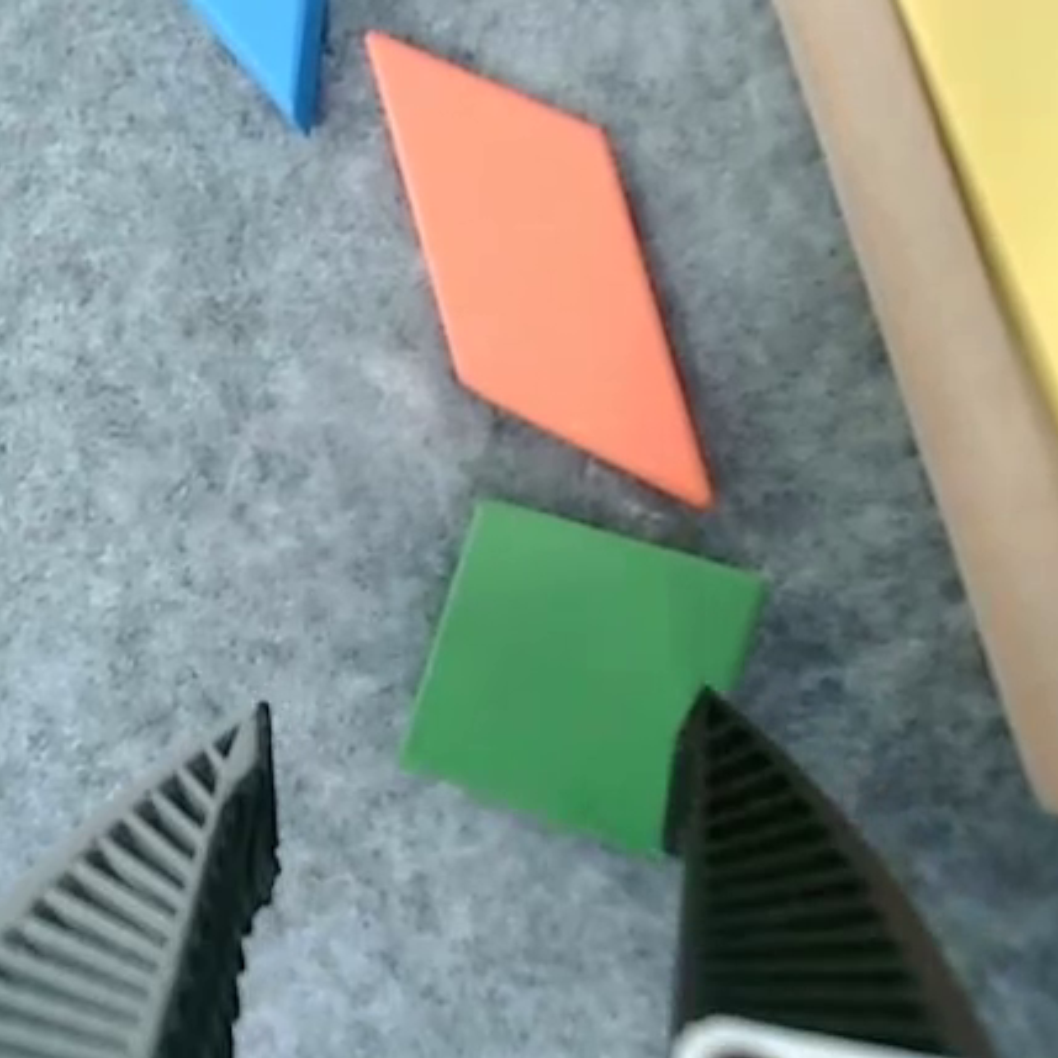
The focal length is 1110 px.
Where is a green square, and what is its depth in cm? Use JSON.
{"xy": [583, 635], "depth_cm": 13.4}
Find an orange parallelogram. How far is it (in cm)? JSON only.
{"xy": [551, 319], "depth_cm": 13.7}
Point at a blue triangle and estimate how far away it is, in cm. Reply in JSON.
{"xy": [277, 43], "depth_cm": 14.8}
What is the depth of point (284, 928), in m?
0.153
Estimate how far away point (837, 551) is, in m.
0.136
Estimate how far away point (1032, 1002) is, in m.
0.130
